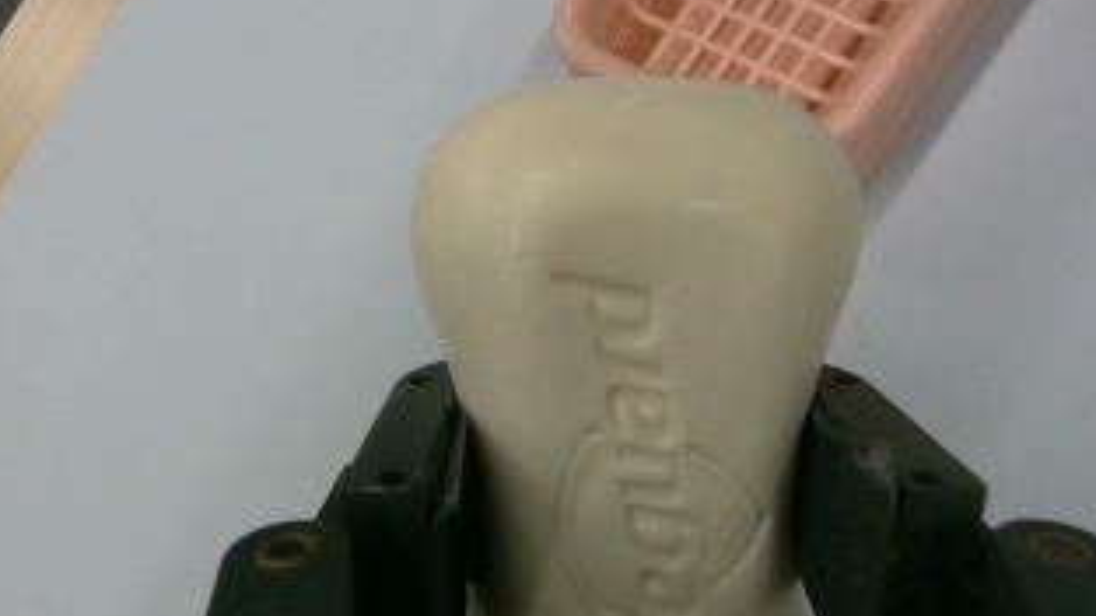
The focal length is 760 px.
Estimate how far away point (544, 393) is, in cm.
8.0
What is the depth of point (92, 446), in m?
0.257
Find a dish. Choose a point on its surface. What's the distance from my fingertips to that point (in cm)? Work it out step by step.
Where the fingertips would meet: at (628, 414), depth ≈ 11.4 cm
Dish: at (775, 22), depth ≈ 19.8 cm
Forward = object depth − fingertip depth = 19.8 − 11.4 = 8.4 cm
Right of the fingertips ≈ 4.6 cm
Down from the fingertips ≈ -9.7 cm
Total distance = √(forward² + right² + down²) = √(8.4² + 4.6² + (-9.7)²) = 13.6 cm
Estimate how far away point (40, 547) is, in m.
0.255
